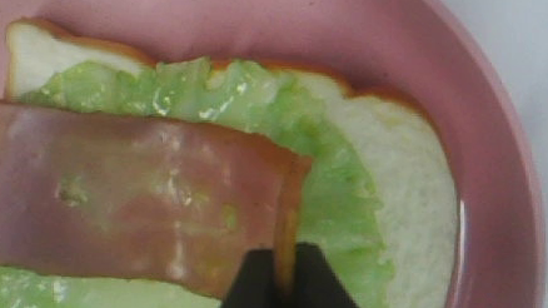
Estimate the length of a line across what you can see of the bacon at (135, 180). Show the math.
Real size ≈ 4.1 cm
Opposite edges: (122, 277), (144, 117)
Apparent size = √((144 − 122)² + (277 − 117)²) = 162 px
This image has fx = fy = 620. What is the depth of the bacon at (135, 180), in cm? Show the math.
Distance from the camera = focal length × real size / apparent size = 620 × 4.1 / 162 = 15.7 cm
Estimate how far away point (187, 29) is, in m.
0.183
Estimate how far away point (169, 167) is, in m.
0.155
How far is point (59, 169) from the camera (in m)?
0.152
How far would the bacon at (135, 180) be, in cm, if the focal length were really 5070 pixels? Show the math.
Distance from the camera = focal length × real size / apparent size = 5070 × 4.1 / 162 = 128.3 cm
